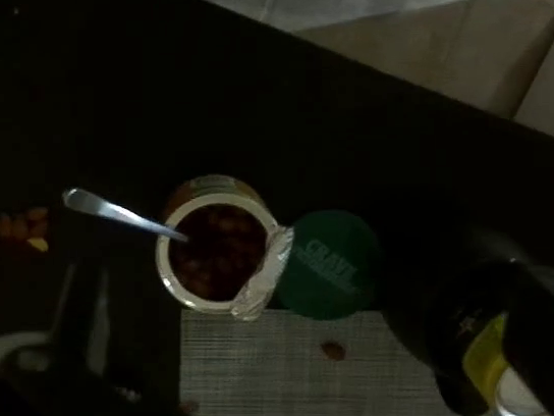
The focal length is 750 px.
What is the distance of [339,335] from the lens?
0.60 metres

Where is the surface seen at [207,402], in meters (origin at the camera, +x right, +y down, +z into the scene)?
(-0.057, 0.156, 0.597)

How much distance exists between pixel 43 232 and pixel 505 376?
324 mm

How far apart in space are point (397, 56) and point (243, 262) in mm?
849

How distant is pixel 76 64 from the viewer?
51.5 cm

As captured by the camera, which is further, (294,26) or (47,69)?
(294,26)

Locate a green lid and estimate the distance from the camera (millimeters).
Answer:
(326, 263), 576 millimeters

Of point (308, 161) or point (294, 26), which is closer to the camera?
point (308, 161)

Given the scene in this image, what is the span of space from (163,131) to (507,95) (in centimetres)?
93.9

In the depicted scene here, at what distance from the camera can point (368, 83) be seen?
0.55 metres

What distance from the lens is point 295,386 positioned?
604mm

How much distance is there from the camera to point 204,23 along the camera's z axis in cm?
52.4

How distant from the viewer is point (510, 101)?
4.409 feet

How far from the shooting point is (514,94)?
1.34m

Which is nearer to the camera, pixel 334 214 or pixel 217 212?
pixel 217 212

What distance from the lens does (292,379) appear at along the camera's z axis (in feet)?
1.98

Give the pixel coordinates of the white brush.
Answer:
[5, 342]

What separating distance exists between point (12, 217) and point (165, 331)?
0.482 ft

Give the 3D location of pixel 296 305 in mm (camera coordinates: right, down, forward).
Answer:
(14, 75, 581)
